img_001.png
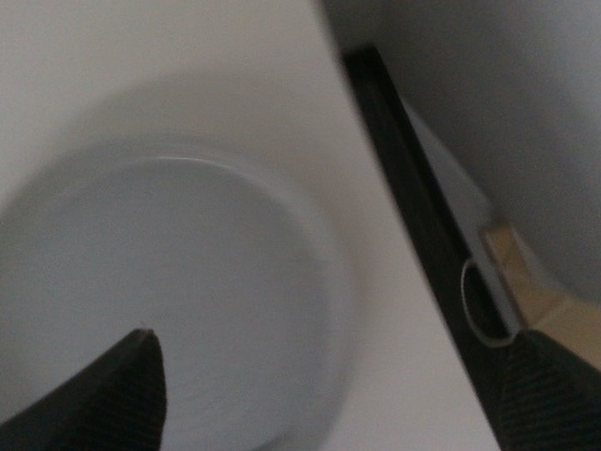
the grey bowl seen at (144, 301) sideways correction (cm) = left: 8.4
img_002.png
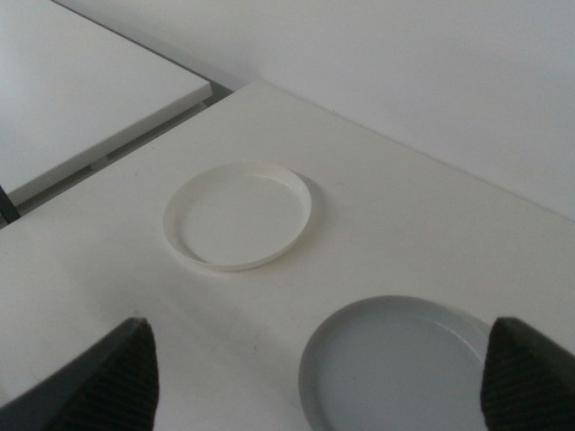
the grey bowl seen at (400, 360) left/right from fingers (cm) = right: 9.7
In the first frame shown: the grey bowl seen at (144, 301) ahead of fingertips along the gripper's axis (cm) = 15.1
